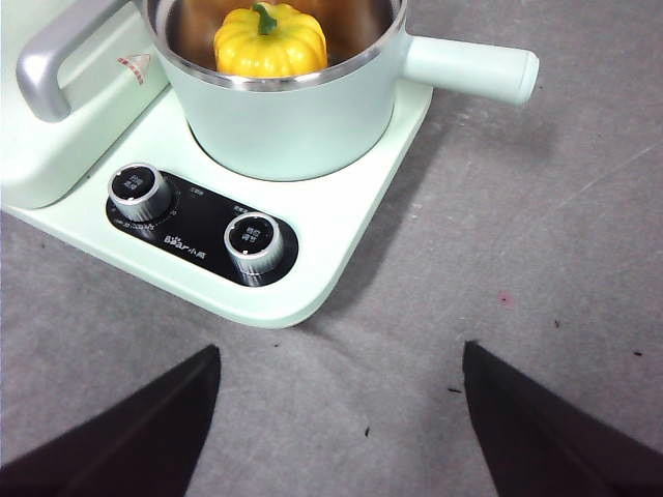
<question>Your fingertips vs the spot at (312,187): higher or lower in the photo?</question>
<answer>Lower</answer>
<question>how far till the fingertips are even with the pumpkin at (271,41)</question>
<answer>23.7 cm</answer>
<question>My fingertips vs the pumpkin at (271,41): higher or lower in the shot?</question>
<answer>Lower</answer>
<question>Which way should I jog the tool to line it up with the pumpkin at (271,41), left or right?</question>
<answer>Left</answer>
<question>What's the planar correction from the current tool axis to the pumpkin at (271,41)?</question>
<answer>Left: 4.6 cm / up: 8.7 cm</answer>
